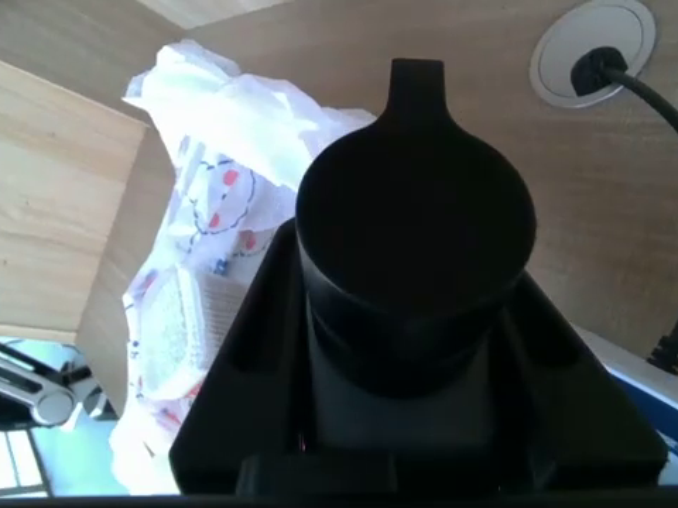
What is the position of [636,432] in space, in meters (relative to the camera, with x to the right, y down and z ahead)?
(0.044, 0.027, 0.068)

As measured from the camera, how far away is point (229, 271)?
41.0 centimetres

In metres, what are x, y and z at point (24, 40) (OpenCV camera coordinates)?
(-0.372, -0.253, 0.539)

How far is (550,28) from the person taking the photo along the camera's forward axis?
0.824ft

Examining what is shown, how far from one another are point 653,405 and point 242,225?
32.5 centimetres

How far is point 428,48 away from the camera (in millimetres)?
315

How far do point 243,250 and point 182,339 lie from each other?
13.1 cm

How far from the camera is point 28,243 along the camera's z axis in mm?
606

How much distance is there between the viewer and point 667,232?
19.2 cm

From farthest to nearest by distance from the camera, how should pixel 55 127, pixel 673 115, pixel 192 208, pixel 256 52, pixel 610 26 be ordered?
pixel 55 127 → pixel 256 52 → pixel 192 208 → pixel 610 26 → pixel 673 115

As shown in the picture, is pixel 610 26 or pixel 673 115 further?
pixel 610 26

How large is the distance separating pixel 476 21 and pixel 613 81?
11.3 cm

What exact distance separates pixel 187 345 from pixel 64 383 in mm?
1575

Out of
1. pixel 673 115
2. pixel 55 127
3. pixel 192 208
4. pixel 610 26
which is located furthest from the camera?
pixel 55 127

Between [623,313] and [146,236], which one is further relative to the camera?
[146,236]

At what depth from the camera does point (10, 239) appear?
592mm

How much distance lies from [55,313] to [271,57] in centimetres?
47.6

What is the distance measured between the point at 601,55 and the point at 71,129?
61.5 centimetres

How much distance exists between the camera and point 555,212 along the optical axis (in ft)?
0.747

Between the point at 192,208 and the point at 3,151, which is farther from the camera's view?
the point at 3,151

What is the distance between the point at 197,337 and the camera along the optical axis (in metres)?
0.288

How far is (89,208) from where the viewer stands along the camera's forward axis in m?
0.641

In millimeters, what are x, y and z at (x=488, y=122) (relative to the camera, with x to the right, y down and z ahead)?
(87, -77, 267)
